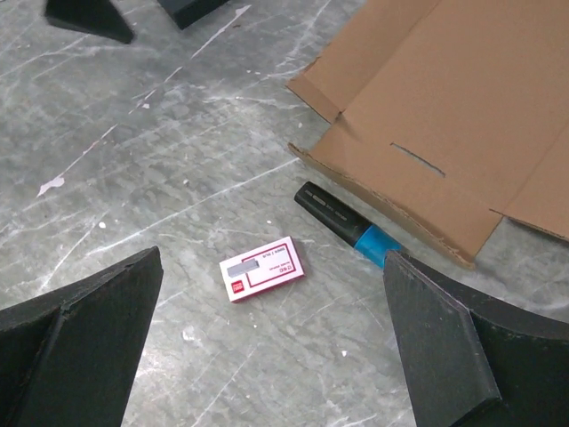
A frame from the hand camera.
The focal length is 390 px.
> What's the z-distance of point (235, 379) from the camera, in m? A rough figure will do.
0.33 metres
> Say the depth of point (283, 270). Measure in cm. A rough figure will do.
34 centimetres
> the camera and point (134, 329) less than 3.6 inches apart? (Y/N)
N
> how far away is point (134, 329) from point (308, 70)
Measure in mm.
353 millimetres
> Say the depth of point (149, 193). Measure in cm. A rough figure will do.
40 centimetres
